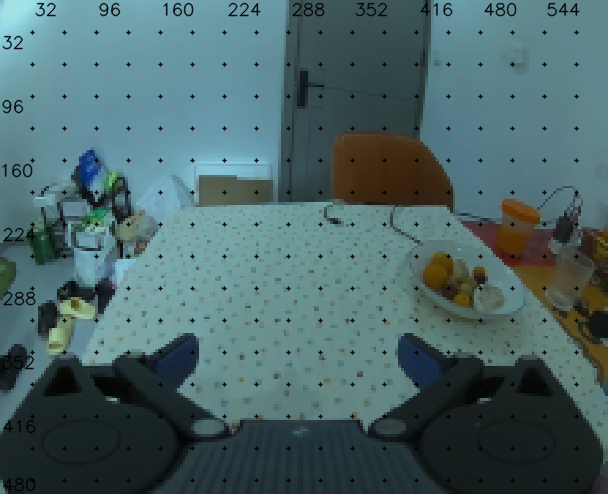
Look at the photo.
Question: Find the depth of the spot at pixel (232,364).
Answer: 31.5 cm

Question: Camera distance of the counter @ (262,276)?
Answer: 46.6 cm

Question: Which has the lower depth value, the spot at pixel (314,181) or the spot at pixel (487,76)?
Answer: the spot at pixel (487,76)

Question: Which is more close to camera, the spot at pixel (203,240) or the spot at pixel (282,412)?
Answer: the spot at pixel (282,412)

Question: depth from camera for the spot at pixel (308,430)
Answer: 5.7 cm

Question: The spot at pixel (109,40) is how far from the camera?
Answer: 131.5 cm

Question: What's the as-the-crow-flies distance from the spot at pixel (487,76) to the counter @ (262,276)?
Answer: 143.7 cm

